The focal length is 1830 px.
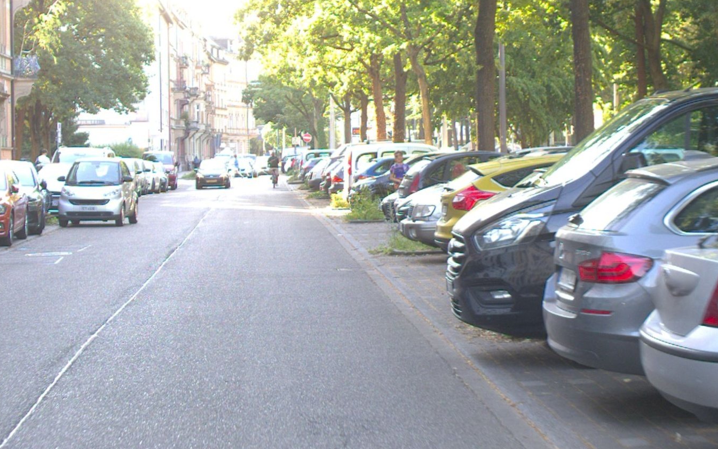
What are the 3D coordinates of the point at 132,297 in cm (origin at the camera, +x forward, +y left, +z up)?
(1984, 246, -79)

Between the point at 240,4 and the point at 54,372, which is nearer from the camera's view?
the point at 54,372

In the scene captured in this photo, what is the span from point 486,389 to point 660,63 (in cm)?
4109

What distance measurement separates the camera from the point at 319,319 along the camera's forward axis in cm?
1746

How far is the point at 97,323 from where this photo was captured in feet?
56.0

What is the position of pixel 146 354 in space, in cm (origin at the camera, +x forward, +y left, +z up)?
(1444, 168, -102)

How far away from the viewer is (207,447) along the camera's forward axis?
32.4 ft

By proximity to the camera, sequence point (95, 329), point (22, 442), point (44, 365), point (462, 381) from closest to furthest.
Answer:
1. point (22, 442)
2. point (462, 381)
3. point (44, 365)
4. point (95, 329)

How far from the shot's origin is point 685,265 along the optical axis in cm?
869

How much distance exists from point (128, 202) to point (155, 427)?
1215 inches

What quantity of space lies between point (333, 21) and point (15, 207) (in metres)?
35.9

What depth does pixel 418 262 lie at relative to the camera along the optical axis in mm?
25697

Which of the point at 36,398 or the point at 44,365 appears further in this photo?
the point at 44,365

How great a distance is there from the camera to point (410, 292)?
68.0 feet

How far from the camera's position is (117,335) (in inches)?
625

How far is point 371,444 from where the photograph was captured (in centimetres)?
1013

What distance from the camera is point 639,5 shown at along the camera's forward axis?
51.6 m

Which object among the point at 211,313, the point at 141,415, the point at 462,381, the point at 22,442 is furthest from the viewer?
the point at 211,313

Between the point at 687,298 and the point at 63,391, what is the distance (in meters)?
5.00

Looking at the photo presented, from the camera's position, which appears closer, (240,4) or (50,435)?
(50,435)

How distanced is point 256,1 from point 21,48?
37.8 ft

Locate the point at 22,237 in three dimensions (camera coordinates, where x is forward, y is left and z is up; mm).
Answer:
(32446, 6001, -241)

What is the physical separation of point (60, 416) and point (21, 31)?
62360mm
